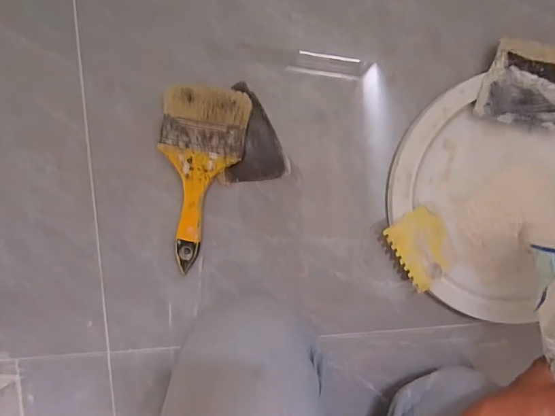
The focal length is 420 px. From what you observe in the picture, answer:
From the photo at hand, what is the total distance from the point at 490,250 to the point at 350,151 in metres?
0.210

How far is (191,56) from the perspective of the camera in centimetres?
48.4

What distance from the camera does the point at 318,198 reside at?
51.2cm

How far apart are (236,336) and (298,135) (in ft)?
0.797

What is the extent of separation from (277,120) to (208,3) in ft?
0.504

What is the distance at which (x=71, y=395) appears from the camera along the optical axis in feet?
1.740

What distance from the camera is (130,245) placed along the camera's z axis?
50.3 centimetres

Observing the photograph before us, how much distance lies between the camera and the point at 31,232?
1.642ft

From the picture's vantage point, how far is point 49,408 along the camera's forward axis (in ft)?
1.729

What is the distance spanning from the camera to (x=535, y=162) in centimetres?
50.8

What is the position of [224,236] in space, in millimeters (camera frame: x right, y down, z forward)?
(-64, 34, 506)

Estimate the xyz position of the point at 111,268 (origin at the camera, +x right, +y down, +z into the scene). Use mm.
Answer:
(-203, 74, 506)

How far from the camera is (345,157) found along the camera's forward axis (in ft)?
1.680

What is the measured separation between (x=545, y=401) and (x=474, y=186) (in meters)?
0.248

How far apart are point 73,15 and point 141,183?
206mm

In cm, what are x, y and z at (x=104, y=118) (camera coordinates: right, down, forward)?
(-20.5, -10.6, 49.3)

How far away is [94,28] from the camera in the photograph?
1.579 feet

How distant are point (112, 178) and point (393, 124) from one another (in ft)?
1.138
